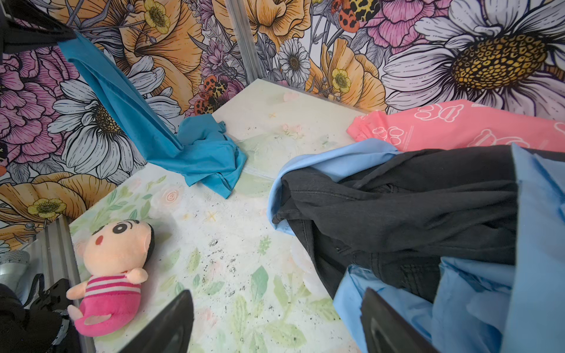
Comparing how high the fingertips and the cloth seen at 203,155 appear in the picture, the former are lower.
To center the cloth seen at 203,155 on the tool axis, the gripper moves 6.7 inches to the left and 2.4 inches down.
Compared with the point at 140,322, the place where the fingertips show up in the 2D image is higher.
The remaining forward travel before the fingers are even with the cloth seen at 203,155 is 15.2 inches.
